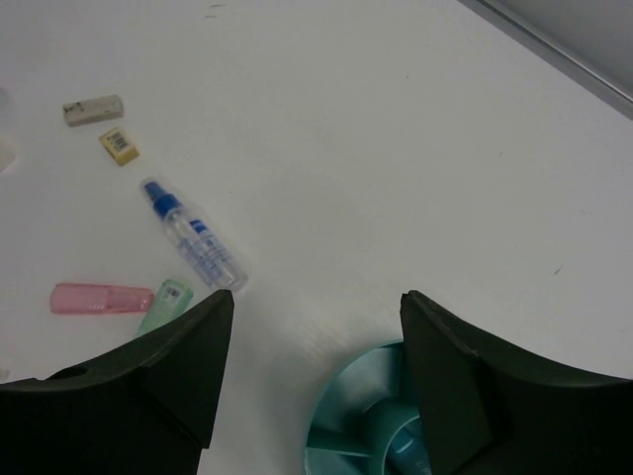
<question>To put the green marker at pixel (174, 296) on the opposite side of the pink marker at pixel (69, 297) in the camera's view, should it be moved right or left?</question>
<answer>Left.</answer>
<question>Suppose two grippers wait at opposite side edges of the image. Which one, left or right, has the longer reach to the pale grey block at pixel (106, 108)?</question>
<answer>Right.</answer>
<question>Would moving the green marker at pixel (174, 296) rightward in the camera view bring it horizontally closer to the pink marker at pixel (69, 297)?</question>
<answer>No.</answer>
